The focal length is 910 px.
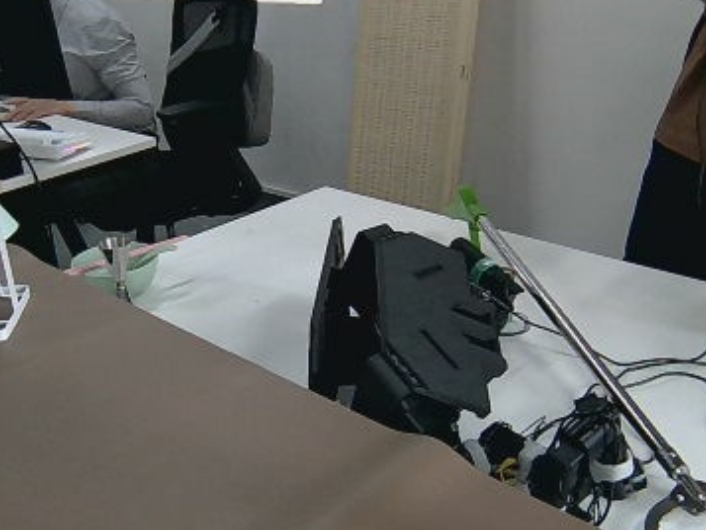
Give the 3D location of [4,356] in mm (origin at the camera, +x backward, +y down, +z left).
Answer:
(-1007, 104, 395)

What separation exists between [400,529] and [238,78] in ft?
7.668

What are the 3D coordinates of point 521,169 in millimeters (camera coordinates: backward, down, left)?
(-2903, -294, -516)

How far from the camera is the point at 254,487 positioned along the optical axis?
77.4 cm

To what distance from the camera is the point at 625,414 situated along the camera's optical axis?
98.4 cm

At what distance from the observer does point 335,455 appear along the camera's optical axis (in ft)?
2.669

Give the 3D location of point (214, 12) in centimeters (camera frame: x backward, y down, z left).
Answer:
(-292.4, -79.9, 44.1)

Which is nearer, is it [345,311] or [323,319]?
[323,319]

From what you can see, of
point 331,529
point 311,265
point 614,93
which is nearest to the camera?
point 331,529

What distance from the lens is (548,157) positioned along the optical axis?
283.6cm

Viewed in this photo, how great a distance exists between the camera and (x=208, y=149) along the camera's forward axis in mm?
2893

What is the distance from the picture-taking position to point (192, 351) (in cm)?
100.6

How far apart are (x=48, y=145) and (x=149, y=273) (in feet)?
3.020

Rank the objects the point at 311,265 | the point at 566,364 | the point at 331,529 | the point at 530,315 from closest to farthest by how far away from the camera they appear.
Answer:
the point at 331,529 → the point at 566,364 → the point at 530,315 → the point at 311,265

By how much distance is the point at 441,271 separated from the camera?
1044 mm

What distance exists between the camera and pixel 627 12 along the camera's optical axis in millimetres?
2561

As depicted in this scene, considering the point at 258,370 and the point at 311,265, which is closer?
the point at 258,370

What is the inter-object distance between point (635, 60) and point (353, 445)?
2051mm

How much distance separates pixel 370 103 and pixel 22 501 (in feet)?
7.421

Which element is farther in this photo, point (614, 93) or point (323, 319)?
point (614, 93)

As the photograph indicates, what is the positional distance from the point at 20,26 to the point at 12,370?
4.031ft

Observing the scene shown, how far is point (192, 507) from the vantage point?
2.461ft

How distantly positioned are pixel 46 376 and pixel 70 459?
16.9 cm
